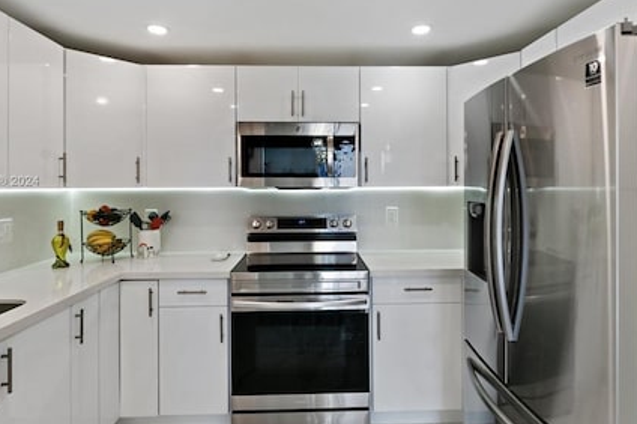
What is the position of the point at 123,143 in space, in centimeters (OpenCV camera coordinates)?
(-122, -44, 261)

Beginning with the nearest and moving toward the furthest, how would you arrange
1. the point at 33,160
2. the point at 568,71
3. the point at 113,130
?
the point at 568,71, the point at 33,160, the point at 113,130

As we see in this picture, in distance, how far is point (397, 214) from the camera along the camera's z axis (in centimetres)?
304

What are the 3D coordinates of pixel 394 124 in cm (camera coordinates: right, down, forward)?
(51, -59, 270)

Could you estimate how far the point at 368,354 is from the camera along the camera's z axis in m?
2.43

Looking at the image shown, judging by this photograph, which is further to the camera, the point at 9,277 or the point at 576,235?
the point at 9,277

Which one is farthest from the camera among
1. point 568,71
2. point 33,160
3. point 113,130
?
point 113,130

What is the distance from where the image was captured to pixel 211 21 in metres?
2.19

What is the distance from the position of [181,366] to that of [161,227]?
1.00 metres

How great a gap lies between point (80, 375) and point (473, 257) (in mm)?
1891

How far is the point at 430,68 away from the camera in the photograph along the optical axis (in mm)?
2683

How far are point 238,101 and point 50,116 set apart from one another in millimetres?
1044

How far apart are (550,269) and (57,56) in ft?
8.59

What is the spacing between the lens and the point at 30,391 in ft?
5.41

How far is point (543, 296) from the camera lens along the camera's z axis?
1.29 m

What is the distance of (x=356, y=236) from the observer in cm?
295

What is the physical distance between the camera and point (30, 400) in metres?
1.65

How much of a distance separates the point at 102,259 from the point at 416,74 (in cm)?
241

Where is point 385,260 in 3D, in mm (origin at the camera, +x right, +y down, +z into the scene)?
(443, 310, 2733)

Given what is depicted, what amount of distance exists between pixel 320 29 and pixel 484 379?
194 cm

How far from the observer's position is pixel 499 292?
4.68 feet

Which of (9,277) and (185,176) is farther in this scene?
(185,176)

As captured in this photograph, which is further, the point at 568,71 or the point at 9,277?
the point at 9,277
